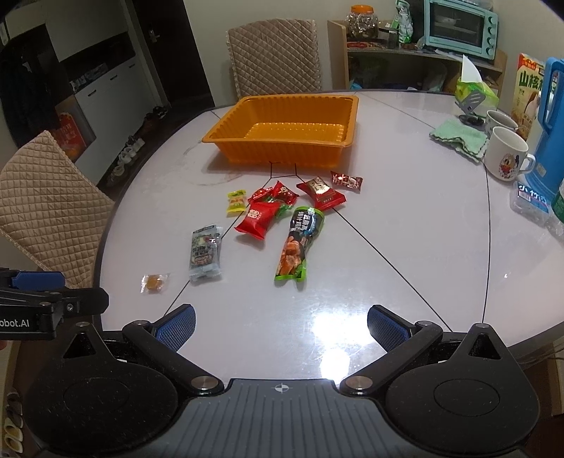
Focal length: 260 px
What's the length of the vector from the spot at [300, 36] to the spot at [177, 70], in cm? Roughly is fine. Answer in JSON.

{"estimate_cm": 231}

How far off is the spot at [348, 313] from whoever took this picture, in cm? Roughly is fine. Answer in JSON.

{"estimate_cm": 29}

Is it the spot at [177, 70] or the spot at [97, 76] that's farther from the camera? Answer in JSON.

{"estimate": "spot at [177, 70]"}

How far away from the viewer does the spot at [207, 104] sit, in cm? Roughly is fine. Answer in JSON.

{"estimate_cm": 263}

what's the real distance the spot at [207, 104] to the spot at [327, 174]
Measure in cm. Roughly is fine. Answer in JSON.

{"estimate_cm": 280}

